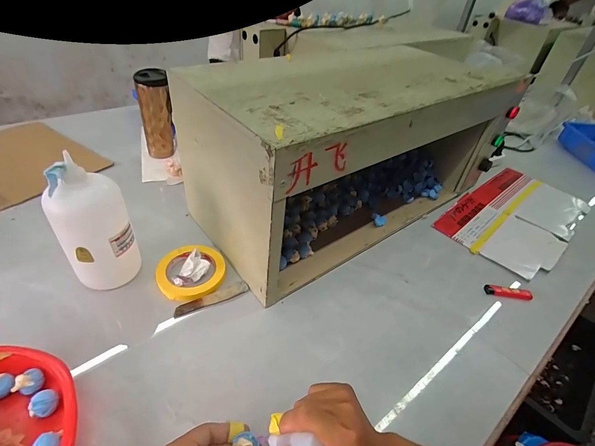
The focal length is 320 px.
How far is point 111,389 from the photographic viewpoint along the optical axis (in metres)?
0.399

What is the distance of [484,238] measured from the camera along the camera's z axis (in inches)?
26.26

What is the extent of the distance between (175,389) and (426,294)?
42.6cm

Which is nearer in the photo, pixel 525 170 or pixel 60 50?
pixel 525 170

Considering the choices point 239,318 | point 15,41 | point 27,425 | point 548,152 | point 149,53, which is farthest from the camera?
point 149,53

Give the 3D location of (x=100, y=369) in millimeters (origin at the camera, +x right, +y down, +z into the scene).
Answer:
(-247, 183, 407)

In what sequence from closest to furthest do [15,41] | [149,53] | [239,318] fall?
1. [239,318]
2. [15,41]
3. [149,53]

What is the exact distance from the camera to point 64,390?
37.0 cm

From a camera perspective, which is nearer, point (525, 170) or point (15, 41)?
point (525, 170)

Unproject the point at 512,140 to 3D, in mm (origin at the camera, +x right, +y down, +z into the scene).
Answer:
(704, -270, 1063)

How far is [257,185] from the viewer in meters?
0.395

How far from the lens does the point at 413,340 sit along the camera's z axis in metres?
0.497

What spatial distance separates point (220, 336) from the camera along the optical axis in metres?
0.472

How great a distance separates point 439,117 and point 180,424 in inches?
22.11

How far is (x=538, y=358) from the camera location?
1.618 feet

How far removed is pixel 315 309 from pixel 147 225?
36.3 cm

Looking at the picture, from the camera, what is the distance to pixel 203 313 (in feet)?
1.597

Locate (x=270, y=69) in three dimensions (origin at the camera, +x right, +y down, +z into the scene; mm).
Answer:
(-44, -256, 539)

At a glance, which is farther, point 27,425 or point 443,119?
point 443,119

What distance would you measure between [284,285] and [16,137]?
797mm

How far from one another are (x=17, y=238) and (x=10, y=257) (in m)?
0.048

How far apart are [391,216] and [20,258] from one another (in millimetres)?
694

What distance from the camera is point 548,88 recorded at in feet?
3.542
